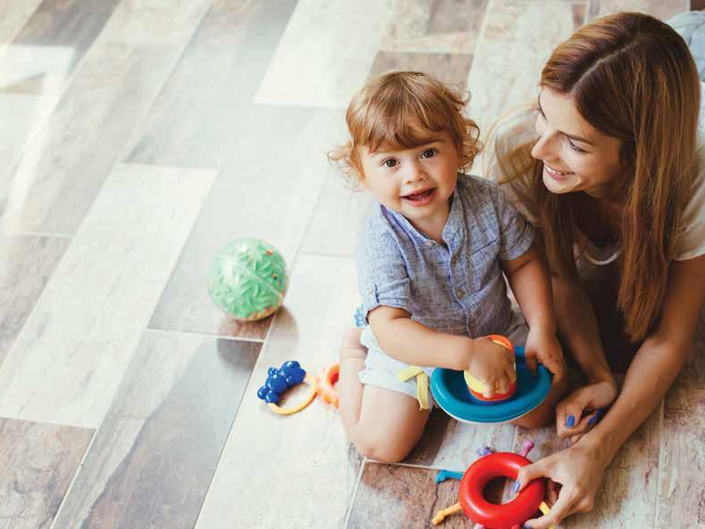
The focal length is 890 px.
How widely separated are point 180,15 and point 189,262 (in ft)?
3.13

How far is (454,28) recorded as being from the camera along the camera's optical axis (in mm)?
2255

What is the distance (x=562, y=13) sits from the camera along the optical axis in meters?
2.23

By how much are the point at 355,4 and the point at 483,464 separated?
1447 millimetres

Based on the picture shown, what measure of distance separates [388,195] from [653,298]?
460 millimetres

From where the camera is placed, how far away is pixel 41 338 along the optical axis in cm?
175

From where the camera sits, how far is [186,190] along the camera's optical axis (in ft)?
6.52

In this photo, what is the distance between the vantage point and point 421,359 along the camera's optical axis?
1.32 m

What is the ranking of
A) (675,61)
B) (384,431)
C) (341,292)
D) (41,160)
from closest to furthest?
(675,61), (384,431), (341,292), (41,160)

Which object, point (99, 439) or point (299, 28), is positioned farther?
point (299, 28)

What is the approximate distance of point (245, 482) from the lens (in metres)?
1.48

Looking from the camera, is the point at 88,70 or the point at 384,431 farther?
the point at 88,70

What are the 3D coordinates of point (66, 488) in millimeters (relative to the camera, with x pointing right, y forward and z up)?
(-484, 1514, -379)

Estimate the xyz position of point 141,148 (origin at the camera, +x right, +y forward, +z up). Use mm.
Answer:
(-499, 2114, 274)

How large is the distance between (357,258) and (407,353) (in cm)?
17

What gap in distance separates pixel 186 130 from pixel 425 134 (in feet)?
3.43

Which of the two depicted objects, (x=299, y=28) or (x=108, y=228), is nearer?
(x=108, y=228)

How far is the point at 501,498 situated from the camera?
1.39 meters

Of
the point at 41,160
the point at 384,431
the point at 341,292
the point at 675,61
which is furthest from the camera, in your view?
the point at 41,160

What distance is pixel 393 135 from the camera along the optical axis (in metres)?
1.22

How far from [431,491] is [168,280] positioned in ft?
2.35

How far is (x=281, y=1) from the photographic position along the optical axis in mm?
2460

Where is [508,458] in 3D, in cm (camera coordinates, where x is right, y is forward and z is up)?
(24, 140, -30)
